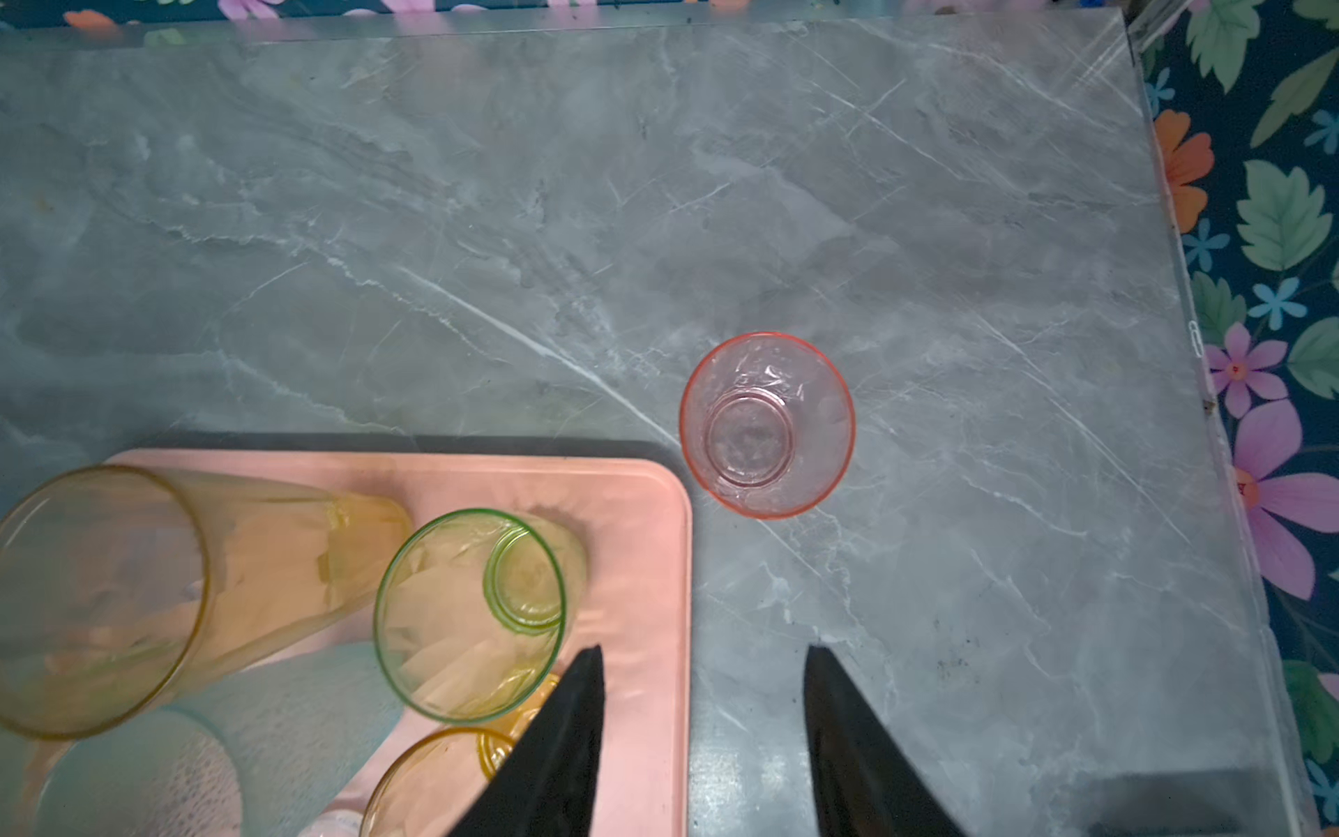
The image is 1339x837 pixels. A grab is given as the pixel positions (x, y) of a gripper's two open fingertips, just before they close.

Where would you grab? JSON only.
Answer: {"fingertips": [[695, 351], [734, 400]]}

